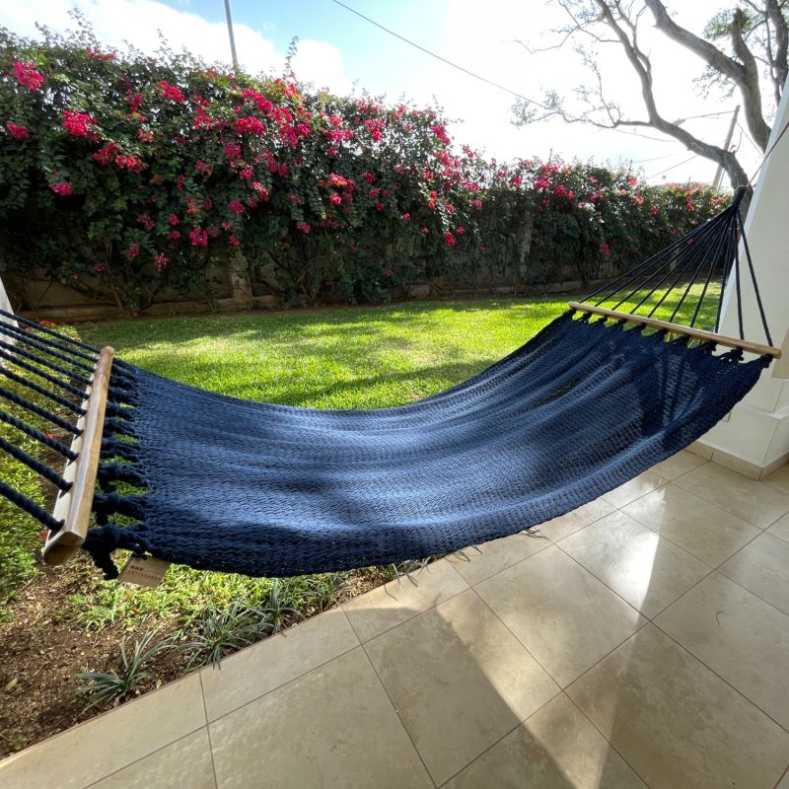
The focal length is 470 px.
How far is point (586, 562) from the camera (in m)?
1.458
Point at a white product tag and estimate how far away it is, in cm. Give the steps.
Pixel: (144, 571)
Edges: (120, 573), (169, 566)
Apparent size = sqrt((169 - 120)**2 + (573 - 566)**2) = 49 px
Physical size ~ 8.2 cm
Depth = focal length * physical size / apparent size = 470 * 8.2 / 49 = 78.7 cm
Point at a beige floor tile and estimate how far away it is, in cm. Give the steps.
Pixel: (559, 611)
Edges: (494, 576), (618, 643)
Apparent size = sqrt((618 - 494)**2 + (643 - 576)**2) = 141 px
Physical size ~ 38.7 cm
Depth = focal length * physical size / apparent size = 470 * 38.7 / 141 = 129.0 cm
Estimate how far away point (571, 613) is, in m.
1.289
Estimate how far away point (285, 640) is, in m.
1.222
